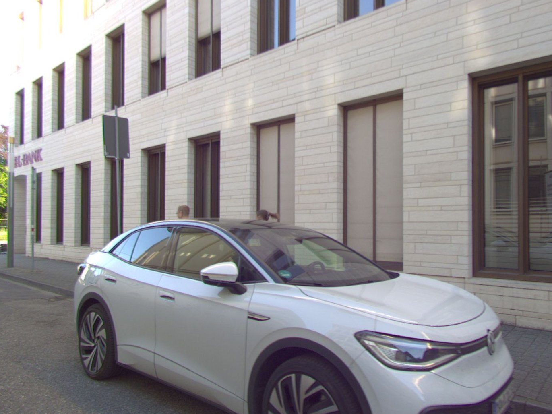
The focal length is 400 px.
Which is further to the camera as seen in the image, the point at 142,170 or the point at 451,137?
the point at 142,170

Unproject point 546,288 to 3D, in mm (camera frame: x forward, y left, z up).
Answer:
(5034, -3592, -1042)

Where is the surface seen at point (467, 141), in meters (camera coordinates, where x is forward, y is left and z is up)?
(5.83, -2.87, 0.96)

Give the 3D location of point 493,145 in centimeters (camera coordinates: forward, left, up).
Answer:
(614, -345, 95)

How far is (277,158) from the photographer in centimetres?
888

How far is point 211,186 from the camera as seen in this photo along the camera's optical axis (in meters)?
10.4

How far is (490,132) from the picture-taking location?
611 centimetres

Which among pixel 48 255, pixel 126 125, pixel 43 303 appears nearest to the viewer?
pixel 43 303

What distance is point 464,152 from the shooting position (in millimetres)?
5868

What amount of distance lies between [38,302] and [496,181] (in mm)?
9047

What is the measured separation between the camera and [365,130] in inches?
289

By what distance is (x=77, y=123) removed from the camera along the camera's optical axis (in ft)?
52.0

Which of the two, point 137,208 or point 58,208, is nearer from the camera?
point 137,208

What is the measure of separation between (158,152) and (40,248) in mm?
9339

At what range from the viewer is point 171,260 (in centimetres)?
451

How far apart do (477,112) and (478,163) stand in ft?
2.49

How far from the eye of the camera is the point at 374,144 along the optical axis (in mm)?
7192

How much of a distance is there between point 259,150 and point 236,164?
2.12 ft

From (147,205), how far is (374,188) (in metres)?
7.79

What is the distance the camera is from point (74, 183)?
15781mm

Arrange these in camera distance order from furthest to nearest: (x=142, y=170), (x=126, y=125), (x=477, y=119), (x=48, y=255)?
(x=48, y=255), (x=142, y=170), (x=126, y=125), (x=477, y=119)

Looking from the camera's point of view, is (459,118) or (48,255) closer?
(459,118)

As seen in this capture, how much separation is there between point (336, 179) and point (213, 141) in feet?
13.8
